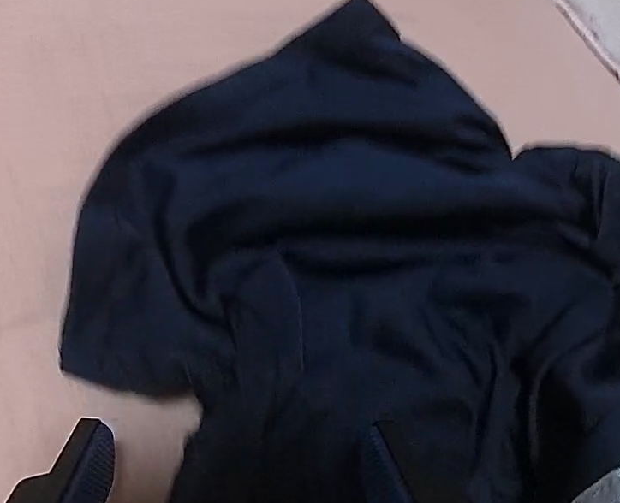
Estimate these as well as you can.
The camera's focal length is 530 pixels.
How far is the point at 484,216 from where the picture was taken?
20.5 cm.
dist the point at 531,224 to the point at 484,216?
2.5 cm.
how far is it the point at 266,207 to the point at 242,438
7.7 cm.
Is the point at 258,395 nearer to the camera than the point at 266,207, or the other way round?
The point at 258,395.
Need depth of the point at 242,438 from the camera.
14.4 cm.
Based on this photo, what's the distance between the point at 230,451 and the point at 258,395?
1.9 cm.
